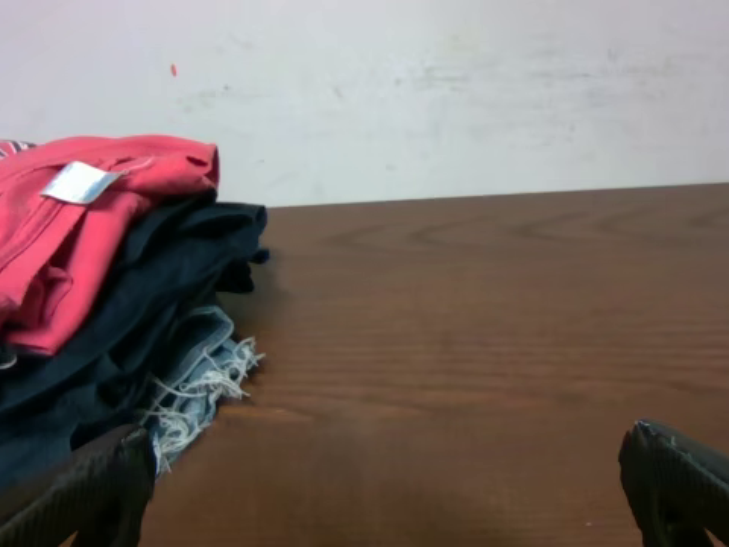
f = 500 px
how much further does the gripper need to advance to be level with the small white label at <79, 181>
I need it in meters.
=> 0.21 m.
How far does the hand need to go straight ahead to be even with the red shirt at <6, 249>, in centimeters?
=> 15 cm.
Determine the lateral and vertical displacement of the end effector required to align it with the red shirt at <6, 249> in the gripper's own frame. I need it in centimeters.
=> Left 19 cm and down 2 cm.
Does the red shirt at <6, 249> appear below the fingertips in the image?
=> No.
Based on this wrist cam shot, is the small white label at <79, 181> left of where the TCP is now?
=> Yes.
